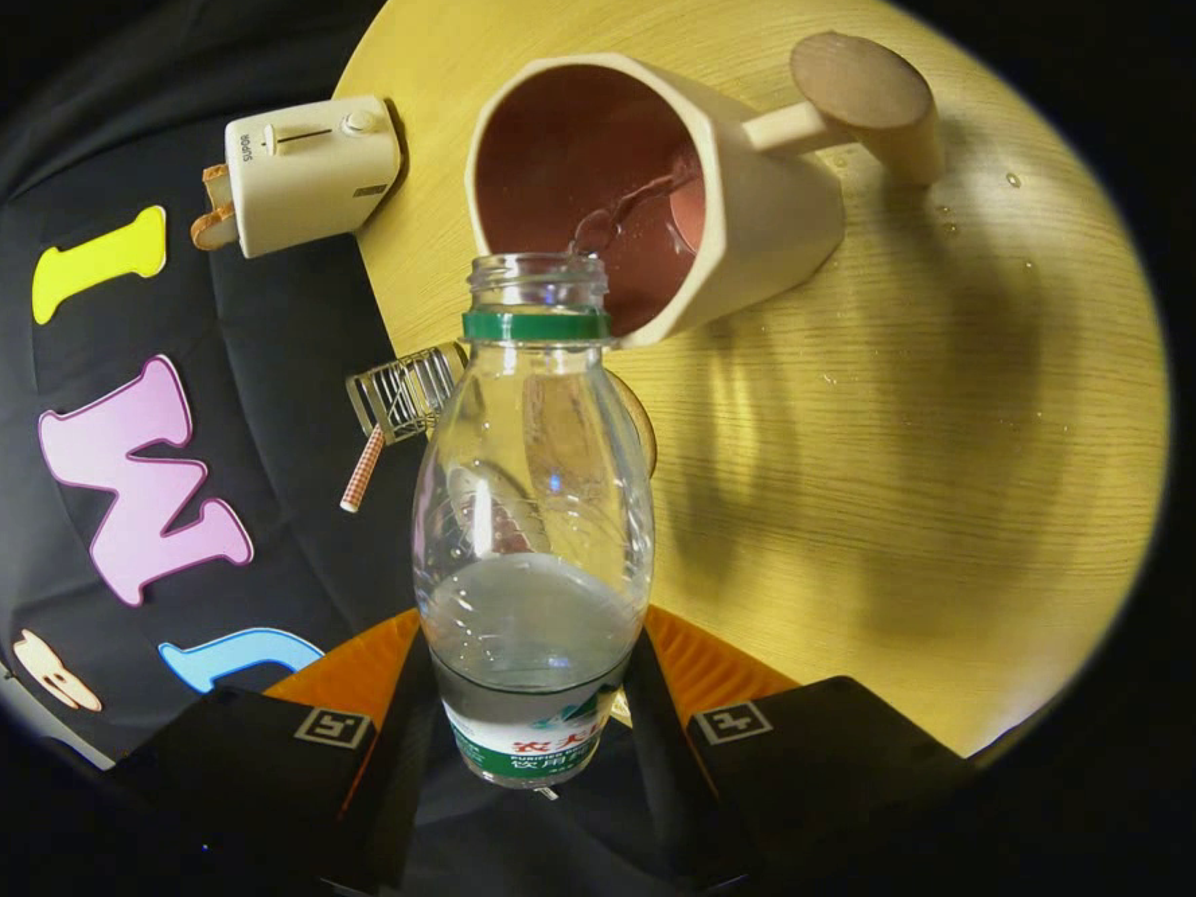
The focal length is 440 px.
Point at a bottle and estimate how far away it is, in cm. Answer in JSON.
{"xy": [533, 525], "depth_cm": 8.9}
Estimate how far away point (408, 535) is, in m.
0.636
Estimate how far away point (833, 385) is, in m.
0.159
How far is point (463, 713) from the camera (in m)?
0.101
